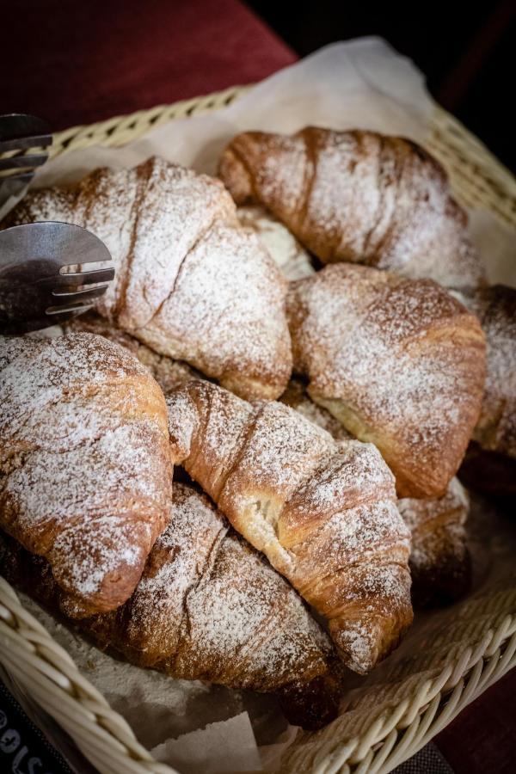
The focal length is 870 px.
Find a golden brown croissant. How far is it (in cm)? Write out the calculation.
Location: (304, 510)
Opposite edges: (190, 383), (407, 626)
Size in the image = √((407 - 190)² + (626 - 383)²) = 326 px
Real size ≈ 12.5 cm
Distance from the camera = focal length × real size / size in the image = 870 × 12.5 / 326 = 33.4 cm
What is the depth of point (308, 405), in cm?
40.4
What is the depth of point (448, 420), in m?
0.378
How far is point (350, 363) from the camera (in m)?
0.383
